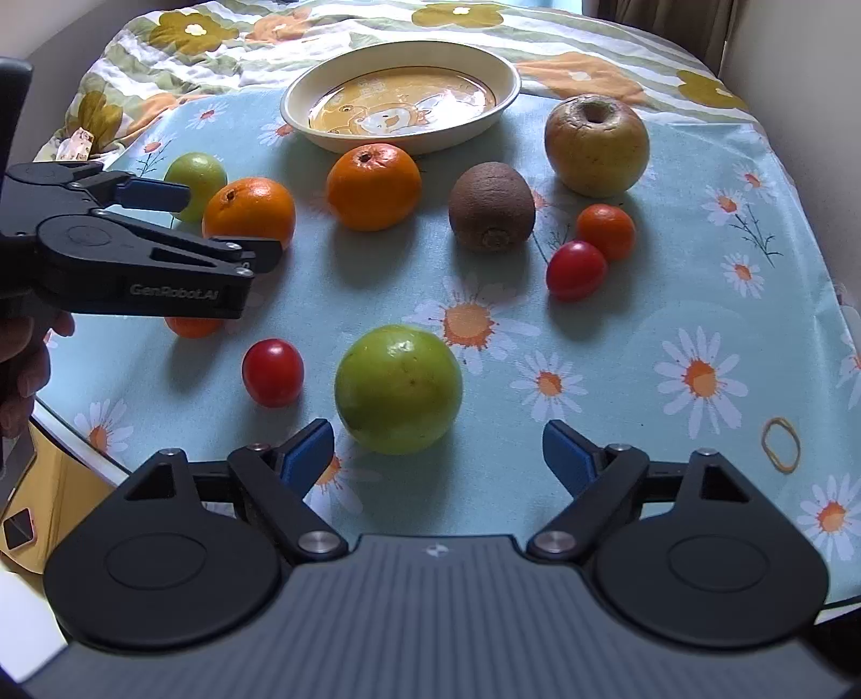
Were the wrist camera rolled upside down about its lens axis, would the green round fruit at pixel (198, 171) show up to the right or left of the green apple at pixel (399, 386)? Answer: right
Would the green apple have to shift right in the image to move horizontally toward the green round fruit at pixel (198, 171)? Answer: no
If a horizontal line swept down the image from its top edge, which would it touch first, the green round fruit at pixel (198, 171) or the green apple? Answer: the green round fruit
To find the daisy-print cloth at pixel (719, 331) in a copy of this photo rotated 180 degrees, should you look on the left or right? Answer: left
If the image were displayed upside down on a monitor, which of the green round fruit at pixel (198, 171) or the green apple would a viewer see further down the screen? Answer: the green round fruit
